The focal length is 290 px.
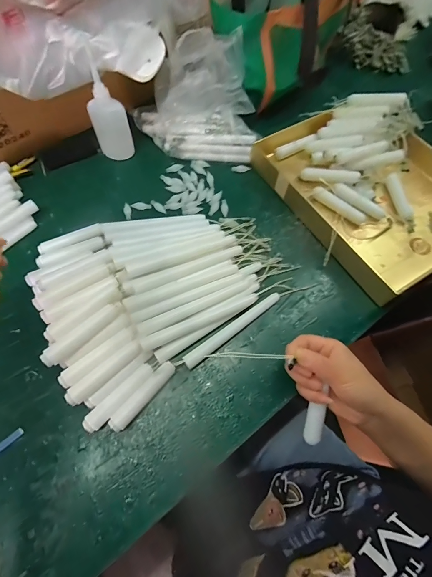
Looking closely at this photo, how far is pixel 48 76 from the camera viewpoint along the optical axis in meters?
0.378

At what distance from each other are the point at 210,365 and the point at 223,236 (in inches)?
6.87

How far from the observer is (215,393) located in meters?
0.345

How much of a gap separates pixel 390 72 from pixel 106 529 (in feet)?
2.998

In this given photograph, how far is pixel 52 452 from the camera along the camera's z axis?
31.9 centimetres

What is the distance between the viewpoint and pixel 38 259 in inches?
15.55

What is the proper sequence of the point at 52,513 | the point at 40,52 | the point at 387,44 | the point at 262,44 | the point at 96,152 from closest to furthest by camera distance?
the point at 52,513, the point at 40,52, the point at 262,44, the point at 96,152, the point at 387,44

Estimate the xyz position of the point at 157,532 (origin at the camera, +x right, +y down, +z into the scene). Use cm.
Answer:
(-16.5, 69.1, 82.7)

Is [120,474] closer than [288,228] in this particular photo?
Yes

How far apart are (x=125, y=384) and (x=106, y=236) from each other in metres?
0.204

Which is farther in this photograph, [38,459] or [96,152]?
[96,152]

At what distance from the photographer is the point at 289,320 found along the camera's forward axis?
1.265 feet

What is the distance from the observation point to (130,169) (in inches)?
19.18

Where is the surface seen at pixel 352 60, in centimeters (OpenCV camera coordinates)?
(28.9, -48.1, 61.8)

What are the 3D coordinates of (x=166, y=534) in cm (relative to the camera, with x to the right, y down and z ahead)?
(-14.0, 69.4, 82.7)

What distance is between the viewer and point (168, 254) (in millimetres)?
387

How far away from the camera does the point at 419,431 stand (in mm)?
309

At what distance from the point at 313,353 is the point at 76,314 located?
257 millimetres

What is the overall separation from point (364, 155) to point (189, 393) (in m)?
0.443

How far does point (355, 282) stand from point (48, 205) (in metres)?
0.473

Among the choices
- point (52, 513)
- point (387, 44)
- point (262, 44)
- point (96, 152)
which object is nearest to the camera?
point (52, 513)

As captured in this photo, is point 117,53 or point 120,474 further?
point 117,53

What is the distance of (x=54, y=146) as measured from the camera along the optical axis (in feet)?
1.629
